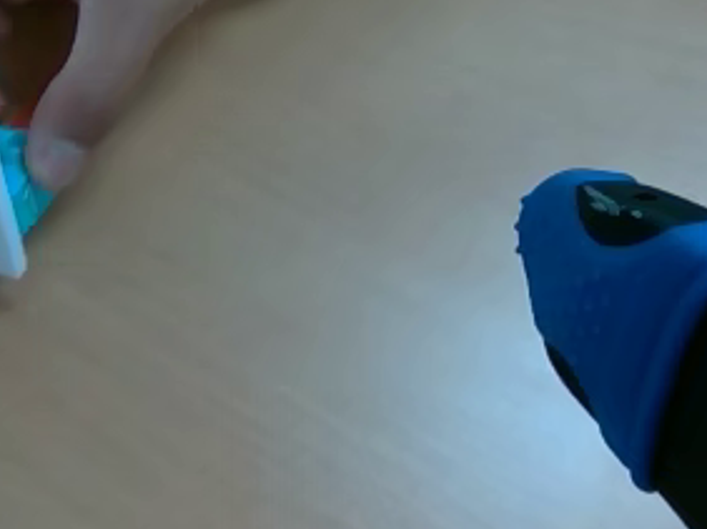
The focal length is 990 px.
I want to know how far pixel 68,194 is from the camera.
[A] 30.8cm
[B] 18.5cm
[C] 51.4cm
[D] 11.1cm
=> A
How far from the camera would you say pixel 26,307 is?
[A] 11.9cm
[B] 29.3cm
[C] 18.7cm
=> B
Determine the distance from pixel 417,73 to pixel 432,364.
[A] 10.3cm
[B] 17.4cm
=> A
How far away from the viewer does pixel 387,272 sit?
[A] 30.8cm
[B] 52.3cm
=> A
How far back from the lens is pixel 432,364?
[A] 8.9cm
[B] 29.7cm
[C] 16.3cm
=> B
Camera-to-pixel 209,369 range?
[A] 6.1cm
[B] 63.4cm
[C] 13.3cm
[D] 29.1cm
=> D
